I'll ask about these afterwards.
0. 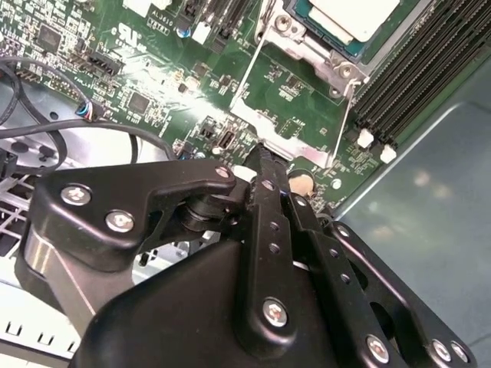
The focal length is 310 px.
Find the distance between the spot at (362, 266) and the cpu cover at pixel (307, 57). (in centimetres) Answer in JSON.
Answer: {"estimate_cm": 11.8}
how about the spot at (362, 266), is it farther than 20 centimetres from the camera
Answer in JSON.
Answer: {"estimate": false}
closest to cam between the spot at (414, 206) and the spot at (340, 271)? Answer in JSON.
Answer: {"estimate": "spot at (340, 271)"}
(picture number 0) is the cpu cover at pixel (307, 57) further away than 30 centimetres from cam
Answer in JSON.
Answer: {"estimate": false}
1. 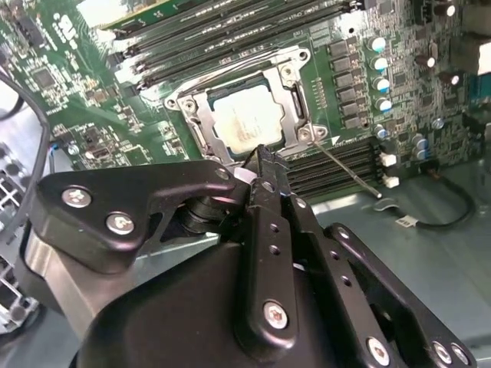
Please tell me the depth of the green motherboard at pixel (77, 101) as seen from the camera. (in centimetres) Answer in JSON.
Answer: {"estimate_cm": 21.2}
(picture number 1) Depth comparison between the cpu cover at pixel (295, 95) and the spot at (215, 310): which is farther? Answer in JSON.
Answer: {"estimate": "cpu cover at pixel (295, 95)"}
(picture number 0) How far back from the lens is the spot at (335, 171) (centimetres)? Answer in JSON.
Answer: {"estimate_cm": 21.9}
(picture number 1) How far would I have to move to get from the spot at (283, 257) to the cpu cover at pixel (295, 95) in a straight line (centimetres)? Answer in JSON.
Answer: {"estimate_cm": 14.7}
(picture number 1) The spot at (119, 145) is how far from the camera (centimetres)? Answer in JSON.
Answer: {"estimate_cm": 23.0}
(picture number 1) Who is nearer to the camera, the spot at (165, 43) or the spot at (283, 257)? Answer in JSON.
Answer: {"estimate": "spot at (283, 257)"}
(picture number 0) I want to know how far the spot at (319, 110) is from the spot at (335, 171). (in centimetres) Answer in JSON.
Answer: {"estimate_cm": 4.8}
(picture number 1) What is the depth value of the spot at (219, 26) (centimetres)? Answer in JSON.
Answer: {"estimate_cm": 18.4}
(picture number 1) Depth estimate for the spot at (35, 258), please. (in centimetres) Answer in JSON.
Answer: {"estimate_cm": 7.0}
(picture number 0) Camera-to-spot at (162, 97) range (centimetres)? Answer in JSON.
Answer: {"estimate_cm": 19.1}
